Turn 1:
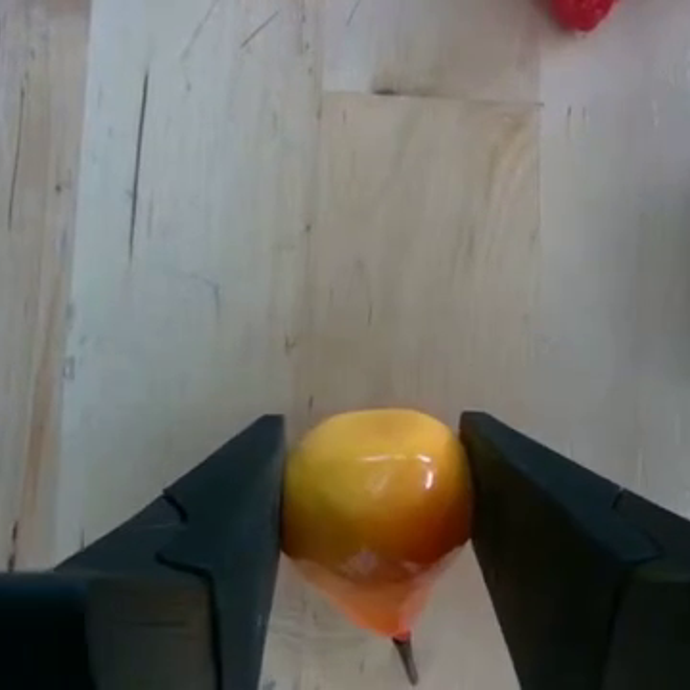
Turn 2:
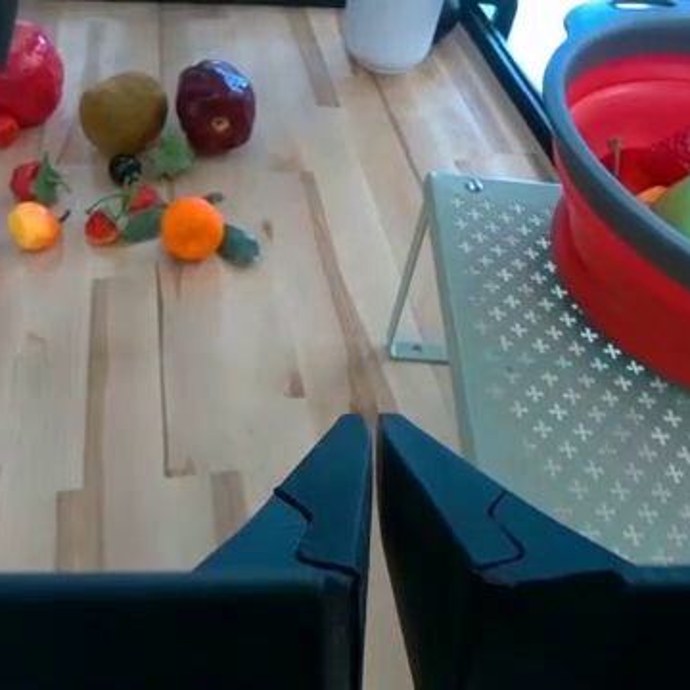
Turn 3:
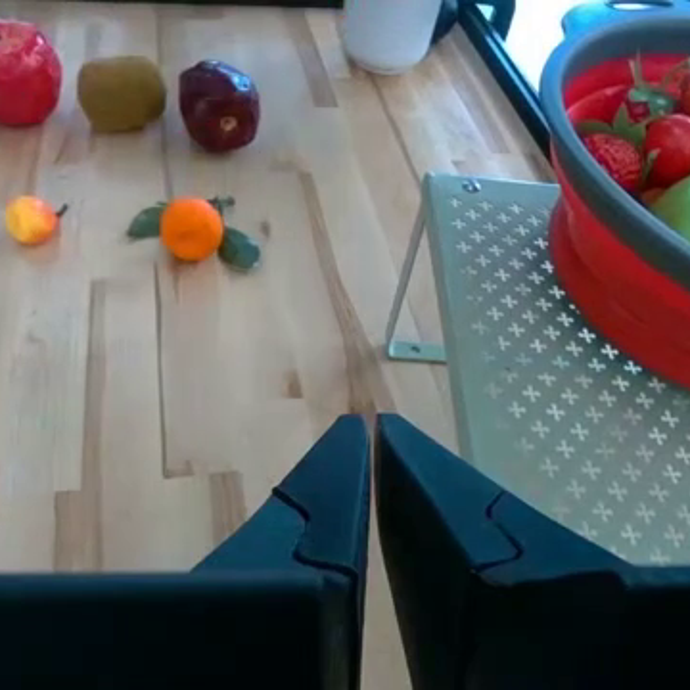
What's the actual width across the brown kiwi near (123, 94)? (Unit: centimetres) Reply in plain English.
6.8 centimetres or so.
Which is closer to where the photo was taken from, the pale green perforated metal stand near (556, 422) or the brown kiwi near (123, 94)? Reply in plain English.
Should be the pale green perforated metal stand.
